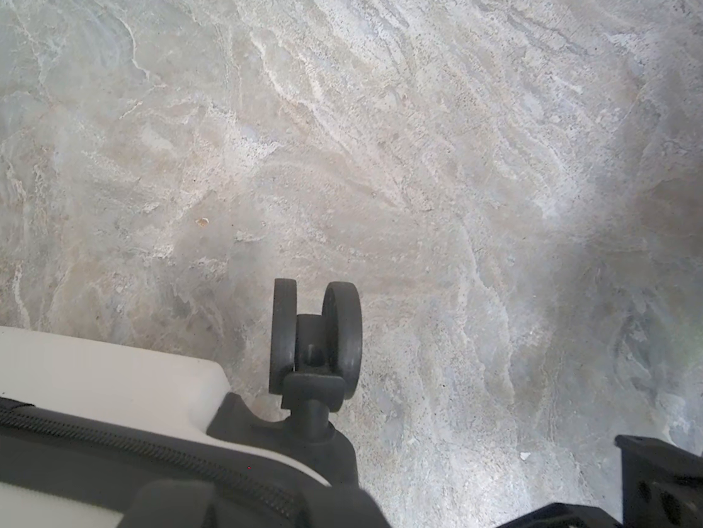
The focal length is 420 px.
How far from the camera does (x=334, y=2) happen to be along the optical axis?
381 mm

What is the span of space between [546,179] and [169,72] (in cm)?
33.3

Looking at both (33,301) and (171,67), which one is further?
(171,67)

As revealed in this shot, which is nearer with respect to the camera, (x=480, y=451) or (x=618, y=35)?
(x=480, y=451)

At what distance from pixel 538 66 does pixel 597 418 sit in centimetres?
26.2

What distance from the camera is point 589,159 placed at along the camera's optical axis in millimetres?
382

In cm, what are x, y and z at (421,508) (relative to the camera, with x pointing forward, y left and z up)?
(33.4, -4.7, -16.8)

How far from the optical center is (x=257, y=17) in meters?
0.37

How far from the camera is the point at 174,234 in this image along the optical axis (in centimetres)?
34.1

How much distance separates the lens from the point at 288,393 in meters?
0.20

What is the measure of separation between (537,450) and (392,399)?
10.7 centimetres

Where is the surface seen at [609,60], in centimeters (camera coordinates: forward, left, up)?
(39.6, -20.2, 15.6)

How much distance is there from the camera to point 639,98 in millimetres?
393

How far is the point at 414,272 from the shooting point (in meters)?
0.36

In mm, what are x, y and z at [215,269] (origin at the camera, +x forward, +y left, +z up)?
(341, 116, -5)

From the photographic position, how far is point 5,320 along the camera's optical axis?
0.32 metres

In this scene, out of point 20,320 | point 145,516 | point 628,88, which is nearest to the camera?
point 145,516

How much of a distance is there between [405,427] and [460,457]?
0.04 m

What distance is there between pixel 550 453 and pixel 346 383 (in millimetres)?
214

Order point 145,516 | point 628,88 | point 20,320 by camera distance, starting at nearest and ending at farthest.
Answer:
point 145,516, point 20,320, point 628,88

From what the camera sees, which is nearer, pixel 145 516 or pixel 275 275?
pixel 145 516

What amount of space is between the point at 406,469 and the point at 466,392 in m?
0.07

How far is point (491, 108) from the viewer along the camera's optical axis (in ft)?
1.25
